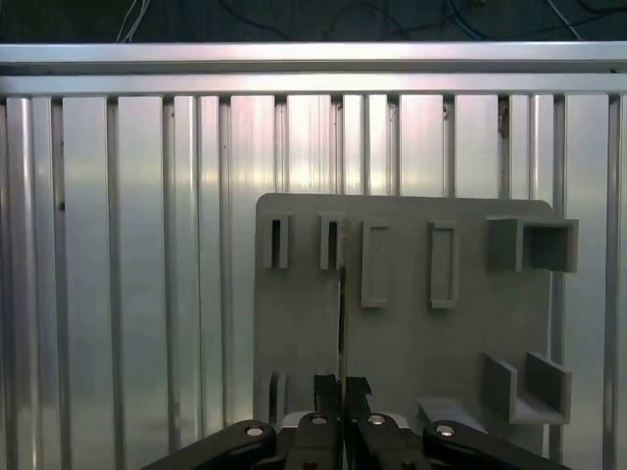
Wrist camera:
Is it more than 10 centimeters from the camera to the fixture plate @ (410,343)? Return a boolean.
True
Tell me how far into the scene the point at (460,394) sits, measured from the camera. (Unit: cm)
27.0
What distance is the point at (319,43) from the camera at in cm?
26.8
Between the point at (531,403) and the fixture plate @ (410,343), how far is it in cm?
8.3
How much distance lies between the point at (460,394) and the point at (411,165), point to point in cm?
16.4
